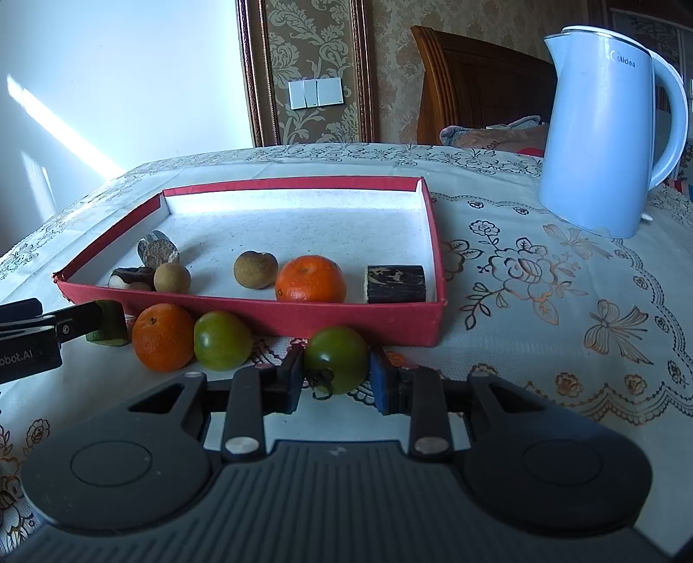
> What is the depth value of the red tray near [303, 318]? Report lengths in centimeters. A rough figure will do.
17
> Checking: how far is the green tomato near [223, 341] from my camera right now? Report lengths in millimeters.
160
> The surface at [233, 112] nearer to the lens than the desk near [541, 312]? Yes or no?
no
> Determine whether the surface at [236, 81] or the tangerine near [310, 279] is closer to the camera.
tangerine near [310, 279]
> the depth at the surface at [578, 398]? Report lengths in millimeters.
128
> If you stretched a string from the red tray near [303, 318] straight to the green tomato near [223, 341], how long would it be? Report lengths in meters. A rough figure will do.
0.04
